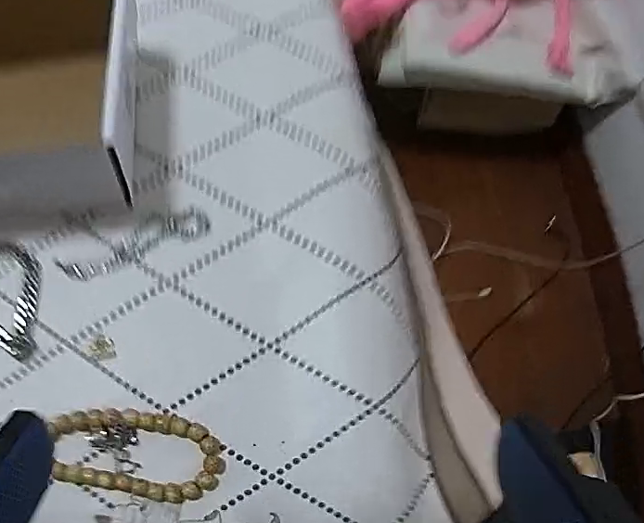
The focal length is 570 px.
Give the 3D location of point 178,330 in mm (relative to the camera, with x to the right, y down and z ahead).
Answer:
(-75, 36, 293)

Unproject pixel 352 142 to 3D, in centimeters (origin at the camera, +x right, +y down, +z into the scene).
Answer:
(1.9, -7.2, 34.3)

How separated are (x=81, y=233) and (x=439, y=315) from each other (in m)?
0.236

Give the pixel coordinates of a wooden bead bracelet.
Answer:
(138, 459)

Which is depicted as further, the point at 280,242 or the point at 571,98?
the point at 571,98

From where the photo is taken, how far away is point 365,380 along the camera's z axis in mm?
295

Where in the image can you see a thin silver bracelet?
(138, 246)

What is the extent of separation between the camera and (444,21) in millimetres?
723

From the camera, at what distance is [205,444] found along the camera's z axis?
270 millimetres

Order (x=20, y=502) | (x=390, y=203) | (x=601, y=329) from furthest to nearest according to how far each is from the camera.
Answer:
(x=601, y=329) → (x=390, y=203) → (x=20, y=502)

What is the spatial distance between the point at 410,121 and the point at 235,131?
23.59 inches

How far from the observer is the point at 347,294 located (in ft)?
1.017

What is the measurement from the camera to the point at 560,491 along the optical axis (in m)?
0.088

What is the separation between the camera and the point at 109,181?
0.275m

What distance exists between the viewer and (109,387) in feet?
0.909

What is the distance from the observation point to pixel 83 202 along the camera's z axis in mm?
291

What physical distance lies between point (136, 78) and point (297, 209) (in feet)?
0.443

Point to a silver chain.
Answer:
[3,291]

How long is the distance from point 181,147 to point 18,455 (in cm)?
25.9

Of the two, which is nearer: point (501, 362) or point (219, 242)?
point (219, 242)
